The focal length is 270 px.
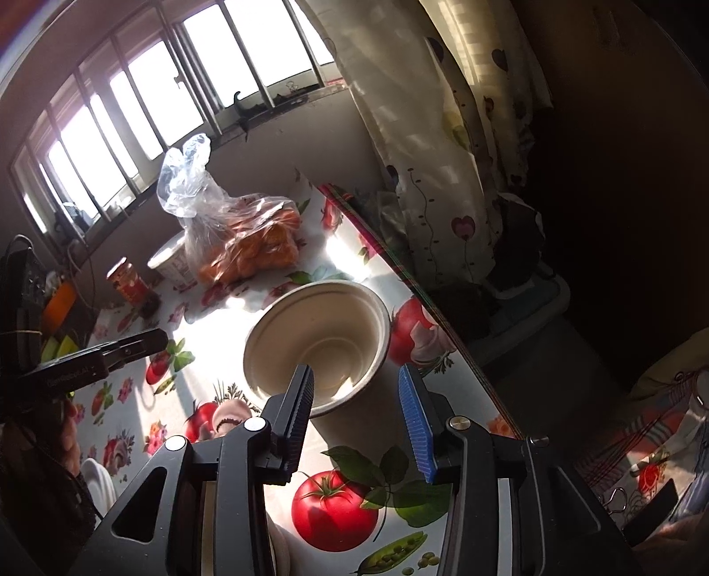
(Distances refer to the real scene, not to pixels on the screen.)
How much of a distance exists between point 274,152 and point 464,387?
24.88 inches

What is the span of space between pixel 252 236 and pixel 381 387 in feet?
0.942

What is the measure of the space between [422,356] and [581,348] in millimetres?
844

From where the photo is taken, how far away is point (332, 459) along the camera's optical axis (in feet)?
0.609

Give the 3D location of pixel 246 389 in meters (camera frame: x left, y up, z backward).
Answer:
(0.085, -0.070, -0.194)

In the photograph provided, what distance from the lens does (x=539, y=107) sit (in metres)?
0.461

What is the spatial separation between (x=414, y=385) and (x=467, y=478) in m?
0.051

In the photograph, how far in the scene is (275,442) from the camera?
0.234 feet

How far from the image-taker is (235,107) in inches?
20.57

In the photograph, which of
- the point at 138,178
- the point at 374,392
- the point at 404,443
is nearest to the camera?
the point at 404,443

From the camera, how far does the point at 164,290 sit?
0.539 metres

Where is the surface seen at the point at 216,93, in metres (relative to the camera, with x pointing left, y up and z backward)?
(0.374, 0.563, -0.506)

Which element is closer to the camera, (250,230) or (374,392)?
(374,392)

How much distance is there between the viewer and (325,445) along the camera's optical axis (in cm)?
19.6

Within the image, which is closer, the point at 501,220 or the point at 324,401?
the point at 324,401

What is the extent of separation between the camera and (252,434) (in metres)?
0.070

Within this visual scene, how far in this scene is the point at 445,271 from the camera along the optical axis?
0.473 metres

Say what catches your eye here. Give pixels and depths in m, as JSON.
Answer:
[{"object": "curtain", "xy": [443, 155], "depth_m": 0.362}]
